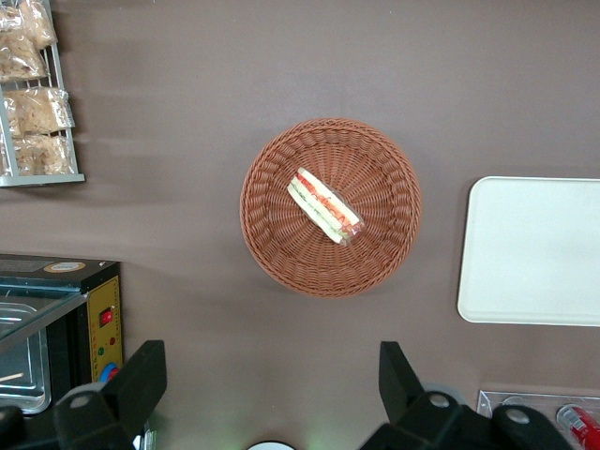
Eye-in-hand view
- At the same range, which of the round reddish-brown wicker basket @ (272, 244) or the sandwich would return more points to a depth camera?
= the round reddish-brown wicker basket
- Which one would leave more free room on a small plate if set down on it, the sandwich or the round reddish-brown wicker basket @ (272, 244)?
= the sandwich
